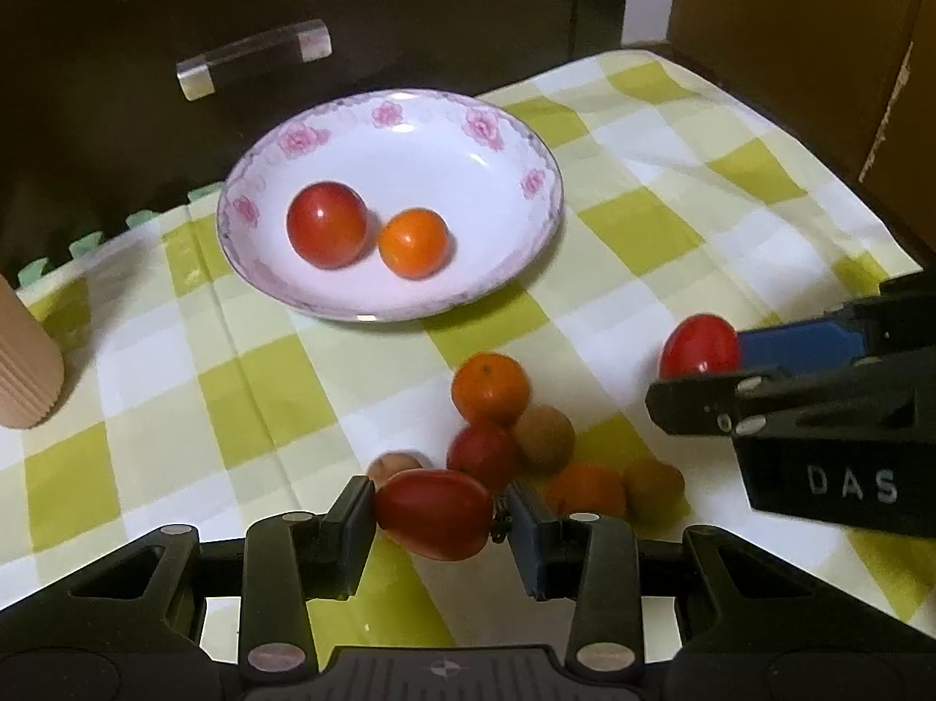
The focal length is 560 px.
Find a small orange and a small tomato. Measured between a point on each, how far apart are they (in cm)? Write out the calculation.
Small orange: at (414, 242), depth ≈ 26.4 cm
Small tomato: at (482, 455), depth ≈ 21.5 cm
Difference in the image plane ≈ 9.8 cm
Depth difference = 26.4 - 21.5 = 4.9 cm
Total distance = √(difference in the image plane² + depth difference²) = √(9.8² + 4.9²) = 11.0 cm
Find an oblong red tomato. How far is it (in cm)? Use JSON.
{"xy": [435, 513], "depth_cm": 14.3}
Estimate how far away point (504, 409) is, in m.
0.23
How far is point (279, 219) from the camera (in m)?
0.30
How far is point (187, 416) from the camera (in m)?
0.25
